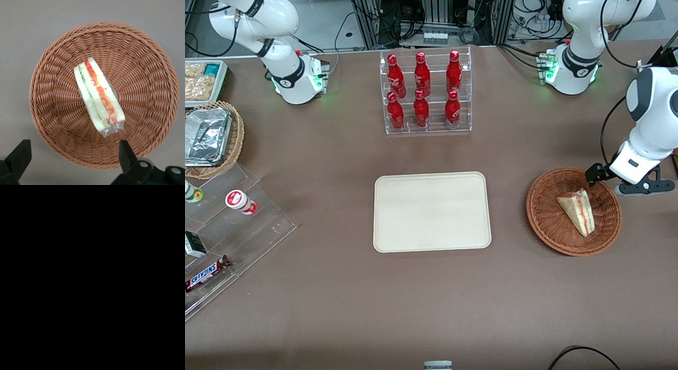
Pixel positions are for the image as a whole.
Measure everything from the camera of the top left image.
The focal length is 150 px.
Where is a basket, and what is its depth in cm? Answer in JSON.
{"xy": [147, 73], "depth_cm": 32.1}
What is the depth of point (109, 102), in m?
0.233
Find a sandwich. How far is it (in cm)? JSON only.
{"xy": [98, 96], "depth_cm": 24.2}
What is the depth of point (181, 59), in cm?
33.2
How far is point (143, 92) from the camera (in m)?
0.329
